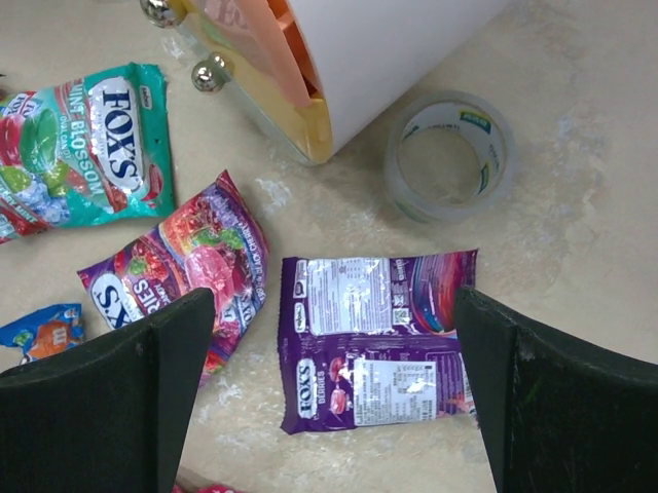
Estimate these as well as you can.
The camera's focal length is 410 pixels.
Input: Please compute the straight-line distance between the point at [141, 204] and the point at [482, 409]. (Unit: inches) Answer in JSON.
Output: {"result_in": 11.3}
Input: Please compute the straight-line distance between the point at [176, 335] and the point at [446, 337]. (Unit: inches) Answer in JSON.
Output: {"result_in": 8.8}
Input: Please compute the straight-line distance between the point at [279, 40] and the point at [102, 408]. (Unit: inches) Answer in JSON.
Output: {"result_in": 4.7}
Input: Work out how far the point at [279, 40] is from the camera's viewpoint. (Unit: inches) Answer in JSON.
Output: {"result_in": 5.4}
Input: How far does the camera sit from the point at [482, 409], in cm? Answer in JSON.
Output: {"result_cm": 12.1}
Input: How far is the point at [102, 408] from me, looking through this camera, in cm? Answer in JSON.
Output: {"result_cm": 7.9}
